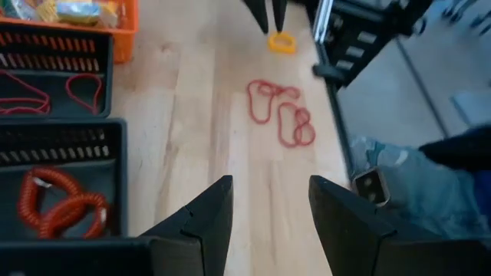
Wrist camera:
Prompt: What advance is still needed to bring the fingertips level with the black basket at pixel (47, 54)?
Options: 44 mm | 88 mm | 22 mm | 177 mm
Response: 177 mm

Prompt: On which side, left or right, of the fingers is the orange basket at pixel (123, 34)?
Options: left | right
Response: left

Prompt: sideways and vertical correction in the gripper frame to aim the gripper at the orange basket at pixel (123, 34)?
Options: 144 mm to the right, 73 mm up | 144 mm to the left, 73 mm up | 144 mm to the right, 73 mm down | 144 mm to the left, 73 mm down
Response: 144 mm to the left, 73 mm up

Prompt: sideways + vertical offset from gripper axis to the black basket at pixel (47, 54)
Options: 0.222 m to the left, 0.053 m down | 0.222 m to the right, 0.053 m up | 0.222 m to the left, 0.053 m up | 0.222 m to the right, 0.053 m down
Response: 0.222 m to the left, 0.053 m up

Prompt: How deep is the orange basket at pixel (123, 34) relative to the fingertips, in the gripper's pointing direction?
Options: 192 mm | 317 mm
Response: 192 mm

